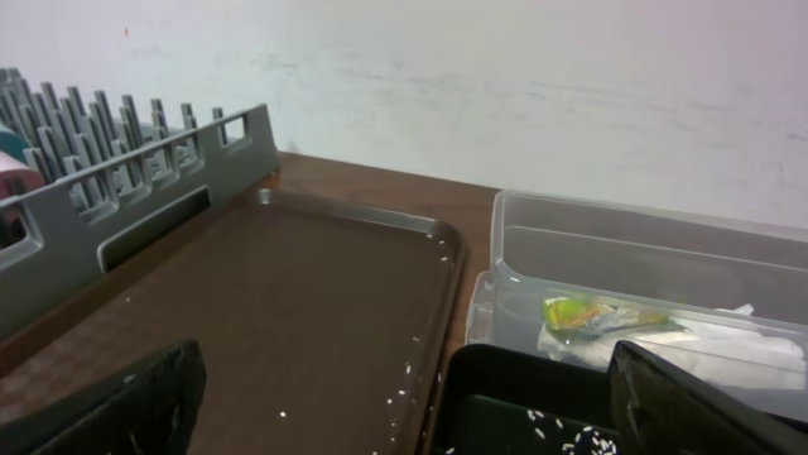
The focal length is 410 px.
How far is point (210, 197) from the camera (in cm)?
49.4
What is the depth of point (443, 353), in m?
0.33
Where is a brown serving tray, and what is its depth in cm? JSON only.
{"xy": [304, 282], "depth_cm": 39.0}
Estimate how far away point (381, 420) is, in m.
0.27
